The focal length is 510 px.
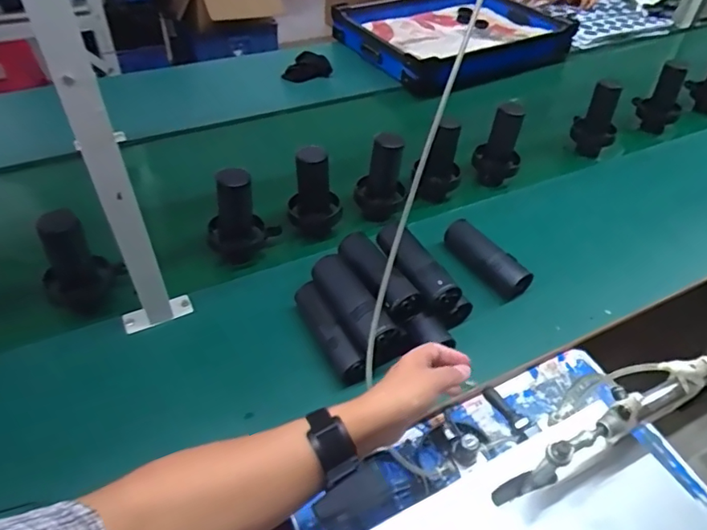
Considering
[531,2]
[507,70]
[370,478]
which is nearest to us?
[370,478]

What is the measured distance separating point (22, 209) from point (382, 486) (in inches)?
40.44

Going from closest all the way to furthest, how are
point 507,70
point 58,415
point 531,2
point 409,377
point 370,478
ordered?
point 370,478
point 409,377
point 58,415
point 507,70
point 531,2

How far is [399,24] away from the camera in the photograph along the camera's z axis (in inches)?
64.47

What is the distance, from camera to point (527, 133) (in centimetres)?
142.1

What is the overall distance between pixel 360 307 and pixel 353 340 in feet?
0.159

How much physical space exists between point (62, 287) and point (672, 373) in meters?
0.836

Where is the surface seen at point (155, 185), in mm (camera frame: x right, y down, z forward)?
(-532, -213, 1372)

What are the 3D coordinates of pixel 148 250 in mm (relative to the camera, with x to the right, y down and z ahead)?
(-281, -19, 699)

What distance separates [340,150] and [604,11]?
1214mm

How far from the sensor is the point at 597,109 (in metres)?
1.151

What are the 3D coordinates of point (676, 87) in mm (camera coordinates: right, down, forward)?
(774, -425, 1224)

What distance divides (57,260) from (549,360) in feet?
2.497

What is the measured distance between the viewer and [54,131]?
1147 mm

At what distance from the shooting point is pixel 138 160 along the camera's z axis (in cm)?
125.6

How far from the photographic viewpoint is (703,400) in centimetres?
155.4

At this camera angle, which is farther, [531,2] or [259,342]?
[531,2]

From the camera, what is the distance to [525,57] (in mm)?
1531

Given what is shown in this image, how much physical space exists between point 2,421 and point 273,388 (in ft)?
1.232

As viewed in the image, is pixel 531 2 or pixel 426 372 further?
pixel 531 2

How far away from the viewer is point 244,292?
32.49 inches

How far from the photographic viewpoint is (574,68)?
1.701 metres

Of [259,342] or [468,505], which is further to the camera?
[259,342]
